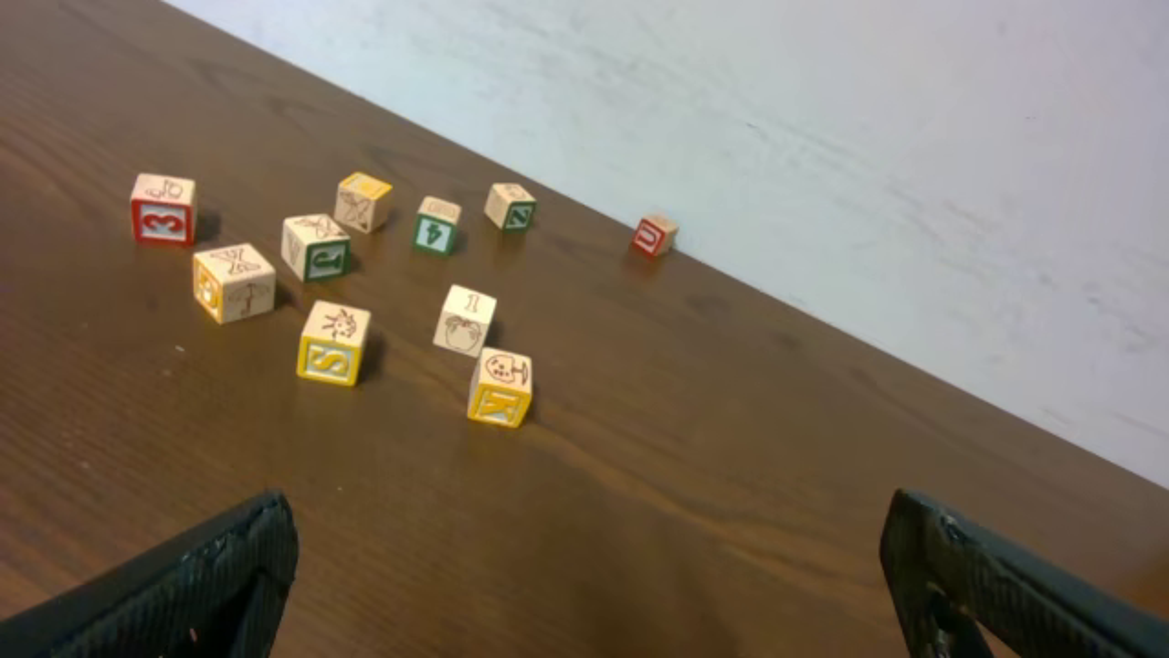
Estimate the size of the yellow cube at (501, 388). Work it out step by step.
Real size: about 3.9 cm
Endpoints: (495, 422), (508, 354)
Size in pixels = sqrt((508 - 495)^2 + (422 - 354)^2) = 69 px
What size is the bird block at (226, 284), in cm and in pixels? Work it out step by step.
Real size: about 4.3 cm
Endpoints: (193, 290), (274, 276)
Size in pixels = sqrt((274 - 193)^2 + (290 - 276)^2) = 82 px
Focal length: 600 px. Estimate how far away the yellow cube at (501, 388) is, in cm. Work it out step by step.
Depth = focal length * real size / size in pixels = 600 * 3.9 / 69 = 33.9 cm
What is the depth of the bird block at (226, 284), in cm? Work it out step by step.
Depth = focal length * real size / size in pixels = 600 * 4.3 / 82 = 31.5 cm
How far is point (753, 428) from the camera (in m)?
0.420
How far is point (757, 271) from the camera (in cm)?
60.1
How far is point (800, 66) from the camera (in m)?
0.505
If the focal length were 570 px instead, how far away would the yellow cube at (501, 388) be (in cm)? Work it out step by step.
Depth = focal length * real size / size in pixels = 570 * 3.9 / 69 = 32.2 cm
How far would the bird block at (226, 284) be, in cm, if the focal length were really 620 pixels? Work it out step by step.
Depth = focal length * real size / size in pixels = 620 * 4.3 / 82 = 32.5 cm
